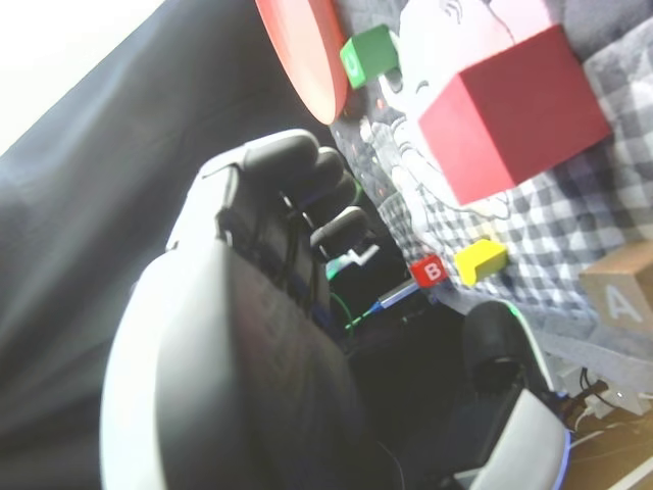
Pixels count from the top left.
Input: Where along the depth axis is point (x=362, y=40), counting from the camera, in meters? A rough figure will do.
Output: 0.21
